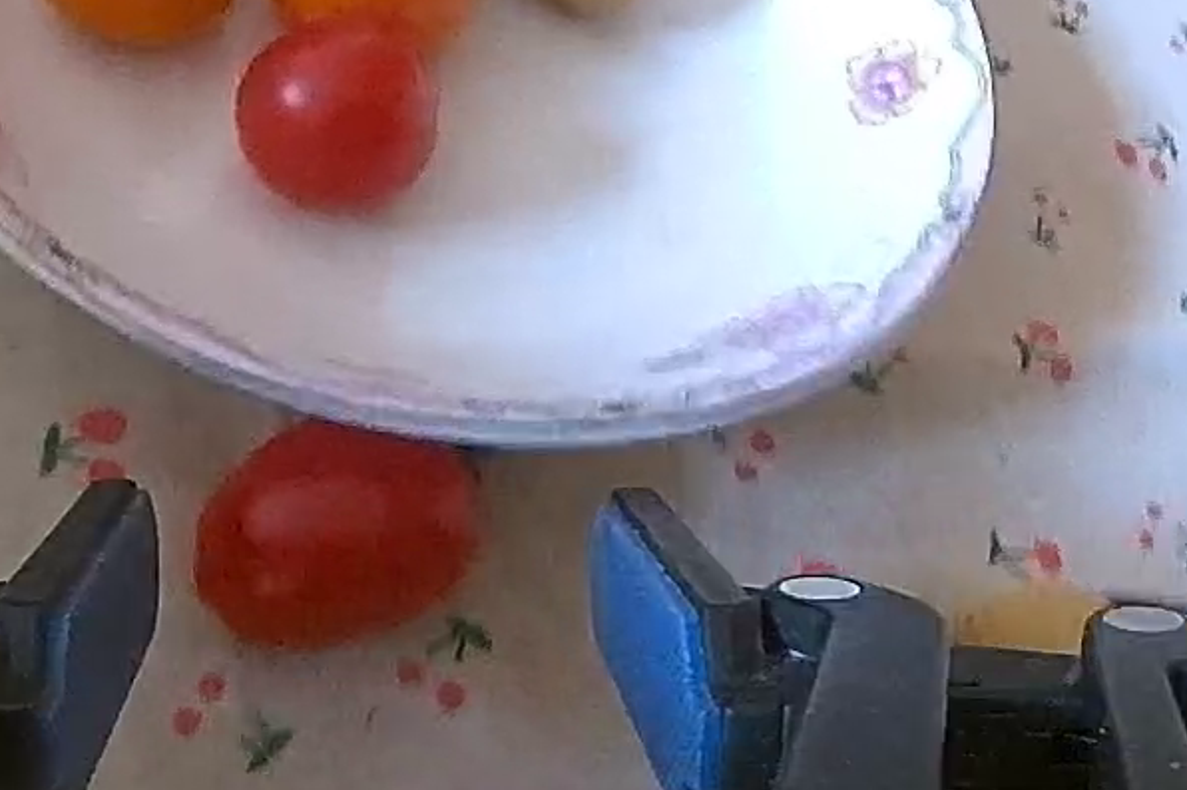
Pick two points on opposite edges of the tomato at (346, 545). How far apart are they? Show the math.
True size: about 3.4 cm
Edges: (199, 516), (469, 570)
Size in pixels = sqrt((469 - 199)^2 + (570 - 516)^2) = 275 px
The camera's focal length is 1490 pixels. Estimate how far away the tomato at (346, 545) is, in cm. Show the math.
Distance from the camera = focal length * true size / size in pixels = 1490 * 3.4 / 275 = 18.4 cm
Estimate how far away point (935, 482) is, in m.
0.223
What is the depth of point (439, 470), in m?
0.181
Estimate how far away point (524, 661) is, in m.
0.193
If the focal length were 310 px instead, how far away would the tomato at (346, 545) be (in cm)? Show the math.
Distance from the camera = focal length * true size / size in pixels = 310 * 3.4 / 275 = 3.8 cm
